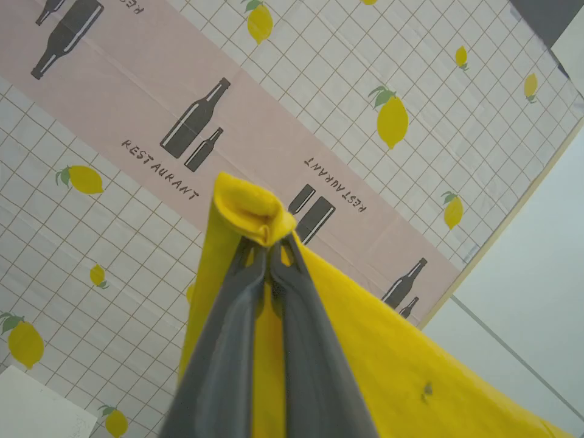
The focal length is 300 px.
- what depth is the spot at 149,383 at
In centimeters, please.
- 62.4 cm
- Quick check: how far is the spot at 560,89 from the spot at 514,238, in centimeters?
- 38.5 cm
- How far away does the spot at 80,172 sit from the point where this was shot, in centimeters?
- 53.2 cm
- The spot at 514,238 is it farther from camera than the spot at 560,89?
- yes
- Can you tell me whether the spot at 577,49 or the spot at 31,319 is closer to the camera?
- the spot at 31,319
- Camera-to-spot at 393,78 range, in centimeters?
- 63.4 cm
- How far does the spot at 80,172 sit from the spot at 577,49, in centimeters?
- 115.1 cm
